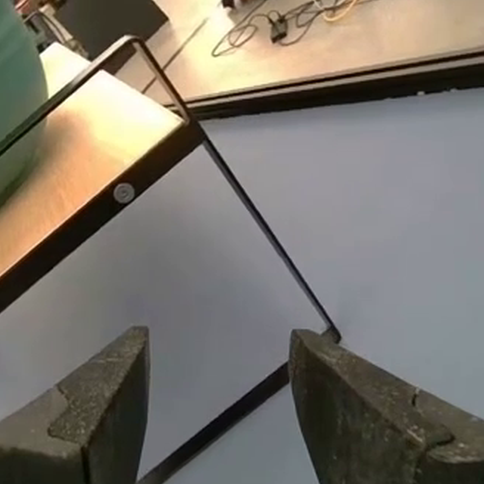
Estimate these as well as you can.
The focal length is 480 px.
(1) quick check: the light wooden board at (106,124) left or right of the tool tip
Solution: left
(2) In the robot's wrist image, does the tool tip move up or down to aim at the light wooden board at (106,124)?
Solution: up
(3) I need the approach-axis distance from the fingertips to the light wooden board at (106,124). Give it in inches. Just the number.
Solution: 5.6
